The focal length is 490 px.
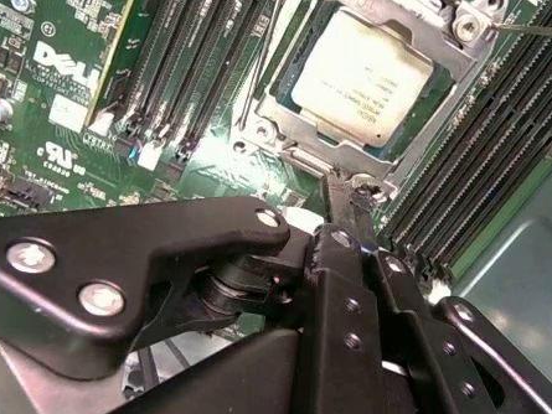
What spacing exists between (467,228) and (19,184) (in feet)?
0.638

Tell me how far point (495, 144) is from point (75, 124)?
0.171m

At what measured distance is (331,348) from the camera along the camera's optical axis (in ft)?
0.261

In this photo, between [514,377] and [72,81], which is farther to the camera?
[72,81]

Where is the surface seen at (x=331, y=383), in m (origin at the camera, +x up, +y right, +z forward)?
(-0.026, 0.008, 0.071)

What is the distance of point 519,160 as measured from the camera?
0.648ft

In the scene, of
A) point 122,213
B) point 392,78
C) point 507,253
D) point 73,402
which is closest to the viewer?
point 73,402

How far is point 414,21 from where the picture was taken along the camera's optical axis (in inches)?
6.66

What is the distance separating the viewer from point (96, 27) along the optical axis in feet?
0.618

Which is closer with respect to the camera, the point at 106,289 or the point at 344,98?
the point at 106,289

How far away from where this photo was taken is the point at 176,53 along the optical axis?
0.614 feet

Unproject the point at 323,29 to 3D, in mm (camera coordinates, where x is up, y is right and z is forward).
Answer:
(63, 17, 177)

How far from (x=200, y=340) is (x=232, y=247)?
16.1cm

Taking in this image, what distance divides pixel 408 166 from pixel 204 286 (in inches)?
4.75

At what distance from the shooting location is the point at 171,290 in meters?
0.098

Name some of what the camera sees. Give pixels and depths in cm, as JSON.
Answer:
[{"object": "cpu", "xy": [360, 78], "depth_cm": 18.2}, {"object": "cover", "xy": [444, 98], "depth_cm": 19.0}]

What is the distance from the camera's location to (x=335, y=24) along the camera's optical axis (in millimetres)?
175

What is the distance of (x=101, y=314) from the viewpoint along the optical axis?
6.8 centimetres
